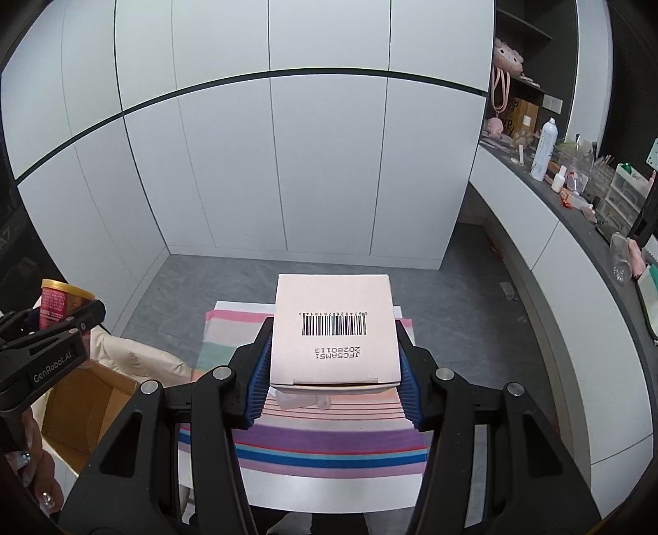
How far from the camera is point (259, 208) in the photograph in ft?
4.129

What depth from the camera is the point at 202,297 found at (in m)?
1.283

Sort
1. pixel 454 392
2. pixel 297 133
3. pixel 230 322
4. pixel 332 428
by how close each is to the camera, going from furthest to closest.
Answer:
pixel 297 133
pixel 230 322
pixel 332 428
pixel 454 392

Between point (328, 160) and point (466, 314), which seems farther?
point (466, 314)

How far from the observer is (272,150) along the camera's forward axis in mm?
1040

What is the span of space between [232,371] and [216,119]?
119.6 centimetres

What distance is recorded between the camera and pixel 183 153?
104.9 centimetres

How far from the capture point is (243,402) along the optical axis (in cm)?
6.4

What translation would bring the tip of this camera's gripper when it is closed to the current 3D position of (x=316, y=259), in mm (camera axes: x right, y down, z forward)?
(-80, -45, 1339)

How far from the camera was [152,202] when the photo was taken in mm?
1263

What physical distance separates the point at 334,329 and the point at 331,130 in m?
1.036

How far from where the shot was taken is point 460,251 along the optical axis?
5.146 ft

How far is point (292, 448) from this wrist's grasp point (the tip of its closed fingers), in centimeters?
47.1

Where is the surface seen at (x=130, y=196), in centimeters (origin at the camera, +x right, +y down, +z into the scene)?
(-115.5, -37.2, 109.4)

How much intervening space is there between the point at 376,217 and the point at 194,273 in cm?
112.8

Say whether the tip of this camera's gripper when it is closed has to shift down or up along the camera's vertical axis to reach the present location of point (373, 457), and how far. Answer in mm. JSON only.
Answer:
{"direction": "down", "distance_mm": 374}

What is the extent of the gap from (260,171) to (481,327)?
1.362 m

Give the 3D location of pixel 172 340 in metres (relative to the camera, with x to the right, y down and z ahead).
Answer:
(-0.809, 0.408, 1.071)

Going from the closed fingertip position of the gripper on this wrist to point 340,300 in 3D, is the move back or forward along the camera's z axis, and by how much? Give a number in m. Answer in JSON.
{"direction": "back", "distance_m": 0.026}

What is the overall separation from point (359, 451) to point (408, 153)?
1.075 meters

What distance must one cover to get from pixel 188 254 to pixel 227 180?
27.23 inches

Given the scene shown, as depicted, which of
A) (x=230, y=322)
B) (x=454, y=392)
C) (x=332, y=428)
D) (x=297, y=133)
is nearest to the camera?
(x=454, y=392)

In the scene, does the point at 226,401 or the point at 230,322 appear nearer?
the point at 226,401

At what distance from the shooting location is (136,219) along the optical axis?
46.14 inches

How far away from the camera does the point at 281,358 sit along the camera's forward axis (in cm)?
9.0

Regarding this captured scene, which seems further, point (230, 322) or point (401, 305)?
point (401, 305)

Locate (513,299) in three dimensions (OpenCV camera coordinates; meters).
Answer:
(1.126, 0.239, 1.249)
